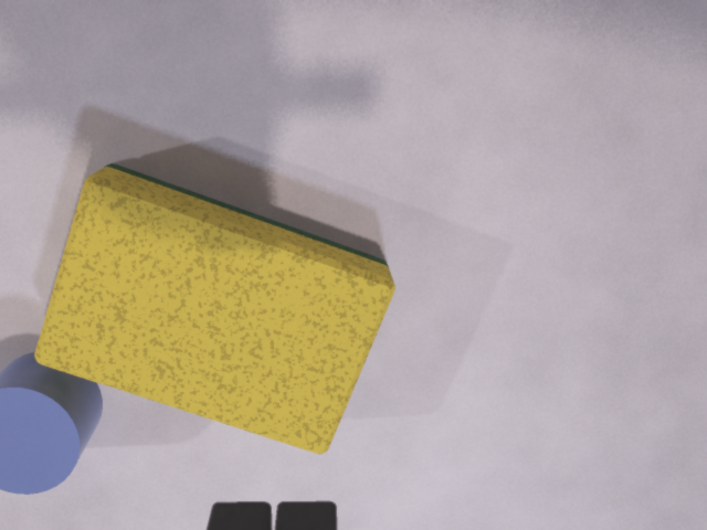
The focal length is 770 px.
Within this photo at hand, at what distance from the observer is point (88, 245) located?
0.23 meters

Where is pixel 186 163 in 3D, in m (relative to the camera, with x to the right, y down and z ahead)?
(-0.055, -0.033, 0.250)

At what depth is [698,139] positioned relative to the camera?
0.846 feet

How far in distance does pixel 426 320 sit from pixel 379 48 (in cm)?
9.4

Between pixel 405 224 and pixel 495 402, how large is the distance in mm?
75

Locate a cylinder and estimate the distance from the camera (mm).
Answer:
(30, 426), 242 mm

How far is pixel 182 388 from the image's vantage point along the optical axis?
0.24 m

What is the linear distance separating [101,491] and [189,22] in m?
0.17

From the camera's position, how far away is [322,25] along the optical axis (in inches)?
9.47

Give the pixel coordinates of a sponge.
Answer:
(212, 309)

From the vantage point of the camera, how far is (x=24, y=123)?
0.24 m

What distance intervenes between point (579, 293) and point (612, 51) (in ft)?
0.27

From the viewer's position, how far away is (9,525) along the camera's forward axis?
0.28 m

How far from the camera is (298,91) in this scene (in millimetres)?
246

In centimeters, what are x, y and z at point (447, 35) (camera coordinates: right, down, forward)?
(3.0, -7.2, 24.4)

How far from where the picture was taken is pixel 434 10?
24.1cm
